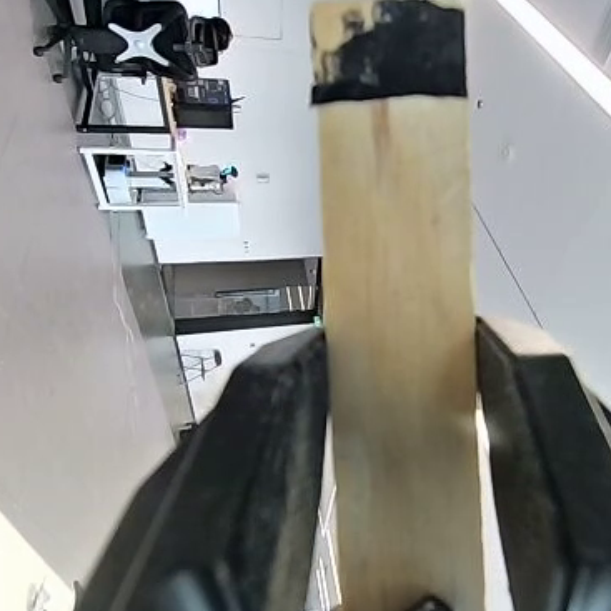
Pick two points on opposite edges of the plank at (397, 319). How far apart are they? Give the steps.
True size ≈ 11.0 cm
Endpoints: (386, 1), (408, 607)
Size in the image = √((408 - 386)² + (607 - 1)²) = 606 px
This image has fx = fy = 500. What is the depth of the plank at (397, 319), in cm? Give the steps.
Distance = focal length · true size / size in the image = 500 · 11.0 / 606 = 9.1 cm
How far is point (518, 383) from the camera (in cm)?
7.1
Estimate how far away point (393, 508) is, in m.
0.09
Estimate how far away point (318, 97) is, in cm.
8.7
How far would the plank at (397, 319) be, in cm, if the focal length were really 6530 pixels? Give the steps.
Distance = focal length · true size / size in the image = 6530 · 11.0 / 606 = 118.5 cm
